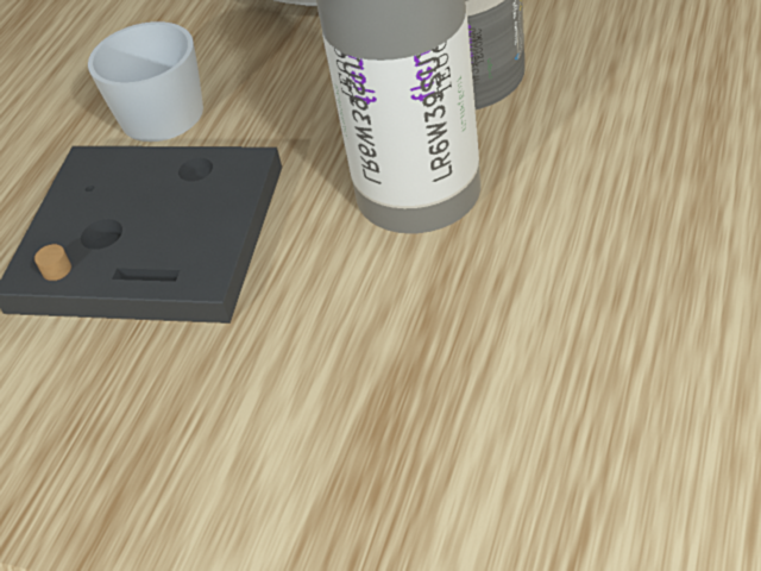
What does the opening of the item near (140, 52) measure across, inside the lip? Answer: 4.6cm.
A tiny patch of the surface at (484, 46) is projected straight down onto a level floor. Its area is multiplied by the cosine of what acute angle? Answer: 90°.
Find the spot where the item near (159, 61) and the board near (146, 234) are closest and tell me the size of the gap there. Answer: 1.6cm.
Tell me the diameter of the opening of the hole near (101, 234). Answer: 1.9cm.
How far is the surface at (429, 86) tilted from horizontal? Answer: 90°.
